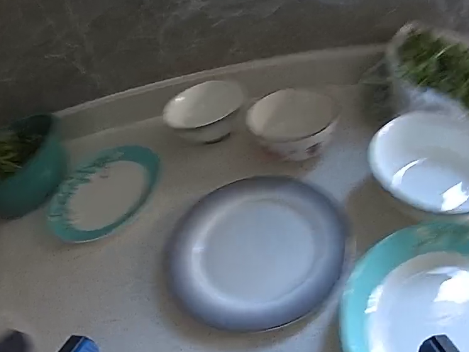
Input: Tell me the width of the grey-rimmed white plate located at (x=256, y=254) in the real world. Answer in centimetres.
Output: Approx. 20.2 centimetres
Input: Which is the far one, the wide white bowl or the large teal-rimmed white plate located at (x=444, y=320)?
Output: The wide white bowl
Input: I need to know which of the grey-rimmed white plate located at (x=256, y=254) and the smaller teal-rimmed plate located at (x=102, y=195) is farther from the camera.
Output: The smaller teal-rimmed plate
